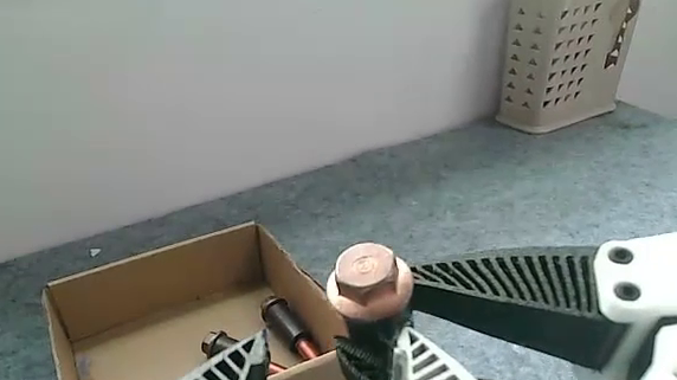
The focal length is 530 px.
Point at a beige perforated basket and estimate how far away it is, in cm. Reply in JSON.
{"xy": [569, 49], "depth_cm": 56.5}
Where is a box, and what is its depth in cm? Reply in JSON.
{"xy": [59, 358], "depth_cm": 30.7}
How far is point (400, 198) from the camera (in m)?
0.51
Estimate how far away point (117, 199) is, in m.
0.49
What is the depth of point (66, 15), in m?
0.40
